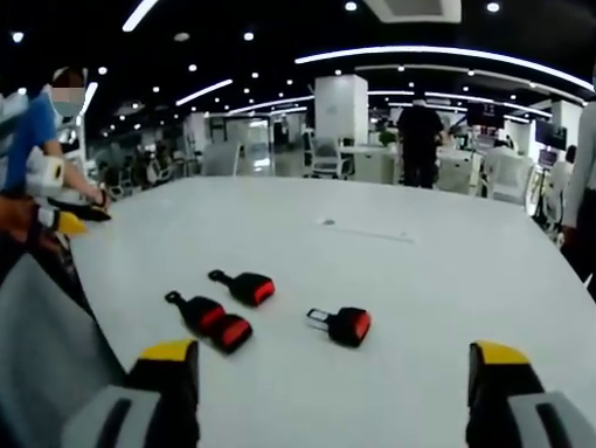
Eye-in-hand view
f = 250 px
> Find the real distance, not the image one, between pixel column 350, row 303 and pixel column 321, row 52.
~471.7 centimeters
> i need the depth for pixel column 504, row 285
Maybe 35.4 centimeters.
> What's the distance to pixel column 350, row 303 from the camera position?
It's 37.2 centimeters away.
> how far is it pixel column 141, row 162 to pixel column 494, row 336
Close to 582.9 centimeters.
> Is it pixel column 321, row 52 or pixel column 141, row 162 that's closer to the camera?
Pixel column 321, row 52 is closer to the camera.
> what is distance of pixel column 494, row 336 to the camera
That's 25.0 centimeters.
